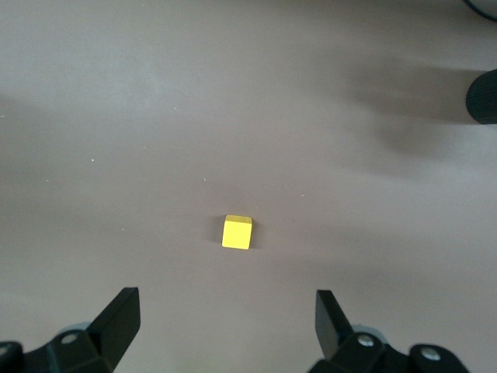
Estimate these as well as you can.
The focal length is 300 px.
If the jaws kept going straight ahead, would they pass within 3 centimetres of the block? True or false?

false

